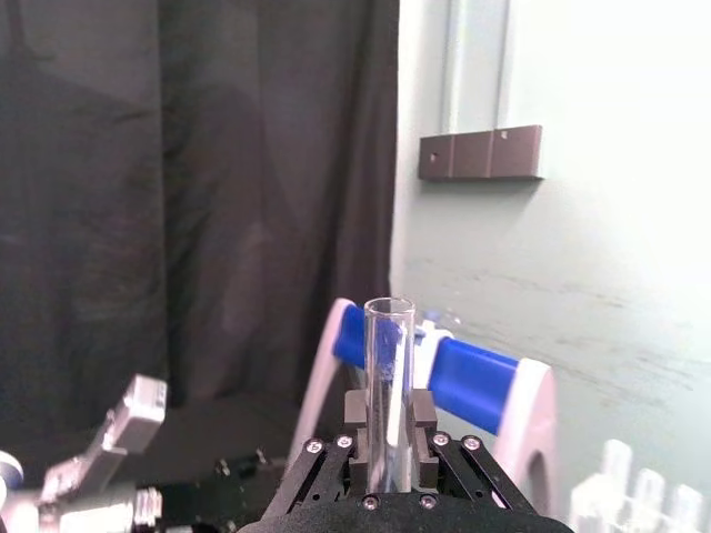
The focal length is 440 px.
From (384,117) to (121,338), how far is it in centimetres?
66.1

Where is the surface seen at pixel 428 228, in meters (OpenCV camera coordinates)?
(0.158, -0.084, 0.941)

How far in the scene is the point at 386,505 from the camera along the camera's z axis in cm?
9.9

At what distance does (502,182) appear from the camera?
31.78 inches

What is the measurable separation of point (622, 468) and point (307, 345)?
2.236 feet

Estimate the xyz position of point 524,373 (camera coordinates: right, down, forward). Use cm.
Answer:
(14.5, 9.1, 37.1)

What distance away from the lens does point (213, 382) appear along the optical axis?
85.1cm

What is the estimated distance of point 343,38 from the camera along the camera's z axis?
0.860 m

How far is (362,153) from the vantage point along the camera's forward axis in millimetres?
919

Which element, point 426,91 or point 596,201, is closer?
point 596,201

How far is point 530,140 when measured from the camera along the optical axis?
72.9 centimetres

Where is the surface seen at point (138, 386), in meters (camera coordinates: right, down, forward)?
(-0.161, 0.089, 0.323)

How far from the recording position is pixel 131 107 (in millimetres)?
665

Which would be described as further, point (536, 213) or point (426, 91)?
point (426, 91)

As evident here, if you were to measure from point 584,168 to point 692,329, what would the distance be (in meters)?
0.283

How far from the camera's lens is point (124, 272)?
0.708 meters

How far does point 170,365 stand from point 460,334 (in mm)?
563

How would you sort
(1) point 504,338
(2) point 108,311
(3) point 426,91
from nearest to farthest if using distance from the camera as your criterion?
(2) point 108,311, (1) point 504,338, (3) point 426,91

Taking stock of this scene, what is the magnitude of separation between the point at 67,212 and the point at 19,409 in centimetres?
31.2

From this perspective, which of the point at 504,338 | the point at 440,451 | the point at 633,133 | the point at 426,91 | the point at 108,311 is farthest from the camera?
the point at 426,91

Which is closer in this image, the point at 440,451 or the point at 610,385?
the point at 440,451

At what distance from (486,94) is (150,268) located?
2.217 feet

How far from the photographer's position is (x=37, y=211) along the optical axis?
2.048 feet
